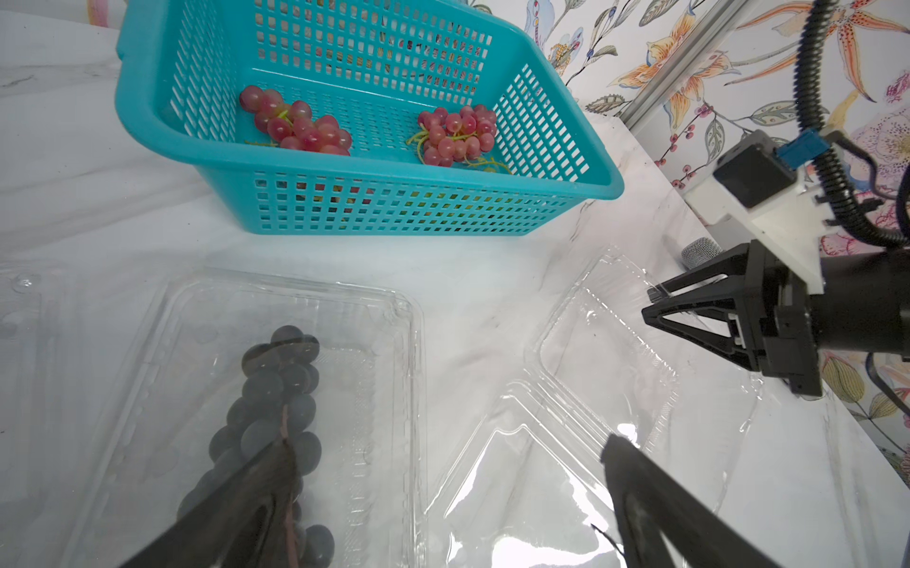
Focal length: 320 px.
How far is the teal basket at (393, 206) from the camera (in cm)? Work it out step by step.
Physical size ≈ 34.9 cm
Edge pixels: (119, 118), (584, 118)
Size in pixels = 584 − 119 = 465 px
Depth = focal length × physical size / size in pixels = 320 × 34.9 / 465 = 24.0 cm
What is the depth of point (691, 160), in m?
0.632
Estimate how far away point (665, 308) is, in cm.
25.4
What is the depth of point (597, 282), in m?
0.379
